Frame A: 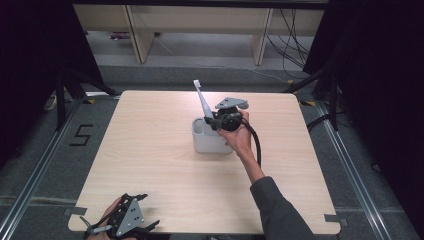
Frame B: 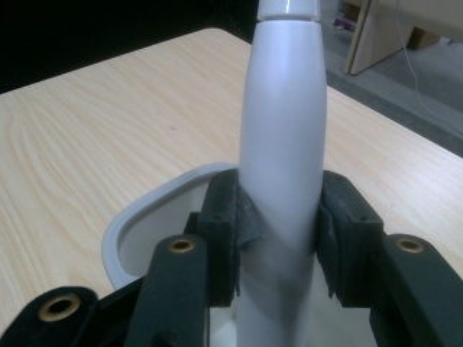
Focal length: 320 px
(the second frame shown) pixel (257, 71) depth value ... 0.083 m
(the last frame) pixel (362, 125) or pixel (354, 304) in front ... pixel (354, 304)
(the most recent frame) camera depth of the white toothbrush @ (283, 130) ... 0.082 m
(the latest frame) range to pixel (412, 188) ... 0.285 m
